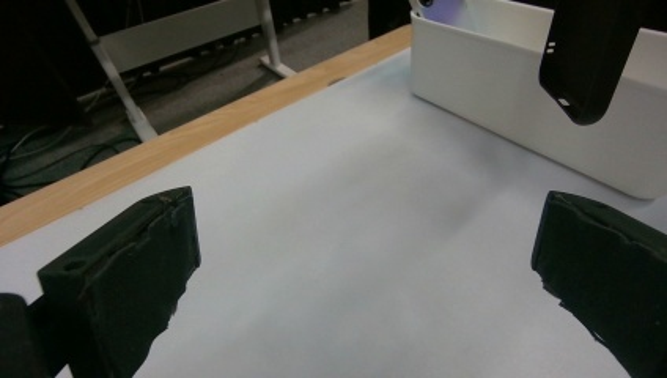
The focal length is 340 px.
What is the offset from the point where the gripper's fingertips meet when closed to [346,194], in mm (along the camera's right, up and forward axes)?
(2, 3, 198)

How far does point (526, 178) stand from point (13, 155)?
2009 mm

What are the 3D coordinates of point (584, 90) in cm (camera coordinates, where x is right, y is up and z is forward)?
(12.9, 5.1, 17.4)

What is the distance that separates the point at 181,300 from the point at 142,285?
207 mm

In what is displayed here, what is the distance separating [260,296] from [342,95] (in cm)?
27.9

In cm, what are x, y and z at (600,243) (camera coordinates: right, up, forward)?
(5.6, -1.1, 7.2)

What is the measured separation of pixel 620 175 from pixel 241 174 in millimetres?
335

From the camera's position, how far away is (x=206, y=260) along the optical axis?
272 mm

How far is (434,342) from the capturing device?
21.5cm

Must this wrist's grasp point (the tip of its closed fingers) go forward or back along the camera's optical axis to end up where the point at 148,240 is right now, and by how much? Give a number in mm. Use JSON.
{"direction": "back", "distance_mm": 45}

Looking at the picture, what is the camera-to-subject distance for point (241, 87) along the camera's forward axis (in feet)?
5.935

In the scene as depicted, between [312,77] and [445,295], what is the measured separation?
0.387 m

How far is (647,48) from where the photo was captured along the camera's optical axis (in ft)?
0.987

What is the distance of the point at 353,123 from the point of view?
388 millimetres

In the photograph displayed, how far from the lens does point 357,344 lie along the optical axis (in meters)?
0.218

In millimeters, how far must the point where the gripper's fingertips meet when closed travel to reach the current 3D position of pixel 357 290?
146

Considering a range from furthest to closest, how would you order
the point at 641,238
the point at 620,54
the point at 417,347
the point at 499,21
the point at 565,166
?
the point at 499,21 → the point at 565,166 → the point at 417,347 → the point at 620,54 → the point at 641,238

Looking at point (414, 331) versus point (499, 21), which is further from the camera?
point (499, 21)

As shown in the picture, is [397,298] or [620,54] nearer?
[620,54]

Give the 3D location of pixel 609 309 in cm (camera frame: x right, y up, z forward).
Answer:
(5.7, -2.5, 7.0)

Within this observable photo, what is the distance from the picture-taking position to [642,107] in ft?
0.795

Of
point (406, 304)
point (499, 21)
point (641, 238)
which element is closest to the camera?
point (641, 238)

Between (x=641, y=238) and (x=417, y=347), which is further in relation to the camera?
(x=417, y=347)

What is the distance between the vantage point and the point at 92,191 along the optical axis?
14.54 inches

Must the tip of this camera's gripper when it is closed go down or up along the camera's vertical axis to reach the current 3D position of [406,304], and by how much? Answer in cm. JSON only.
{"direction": "down", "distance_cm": 7.1}

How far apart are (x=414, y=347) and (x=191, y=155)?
292mm

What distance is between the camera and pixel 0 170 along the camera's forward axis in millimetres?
1423
